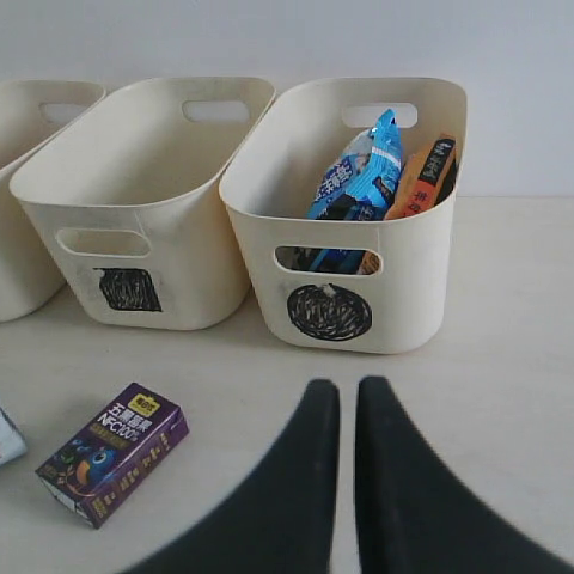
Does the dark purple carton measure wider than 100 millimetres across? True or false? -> false
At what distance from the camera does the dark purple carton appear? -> 398 millimetres
